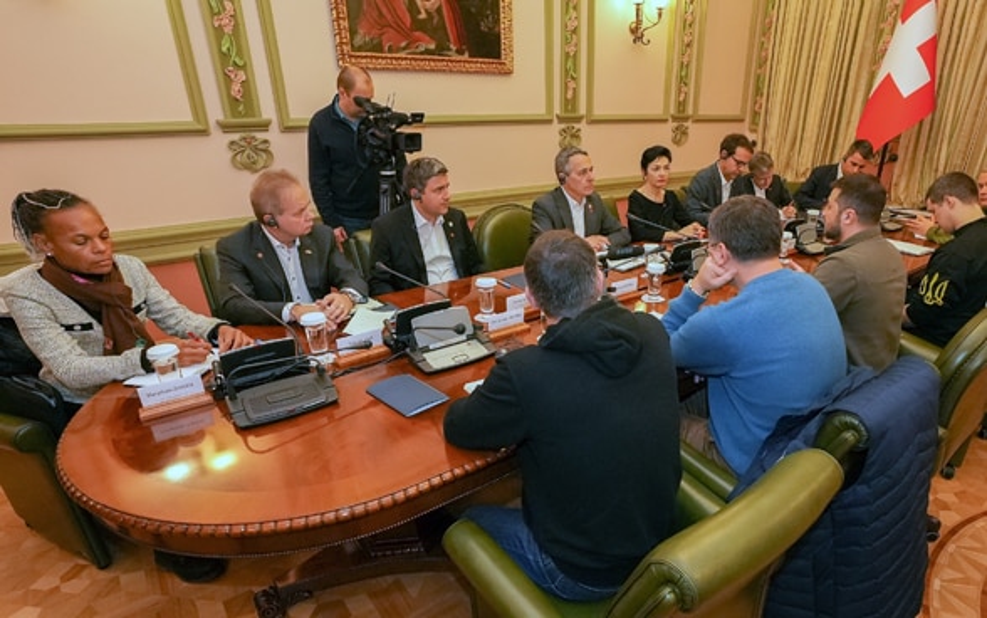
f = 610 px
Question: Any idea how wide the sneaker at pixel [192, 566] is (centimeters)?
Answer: 9.6

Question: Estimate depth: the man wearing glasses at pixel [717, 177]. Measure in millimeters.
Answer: 4386

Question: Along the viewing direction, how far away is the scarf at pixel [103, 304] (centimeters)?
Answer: 213.9

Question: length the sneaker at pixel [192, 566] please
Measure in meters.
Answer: 0.266

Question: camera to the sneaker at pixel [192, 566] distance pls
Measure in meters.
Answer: 2.278

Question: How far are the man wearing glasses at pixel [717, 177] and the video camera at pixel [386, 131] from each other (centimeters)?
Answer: 240.3

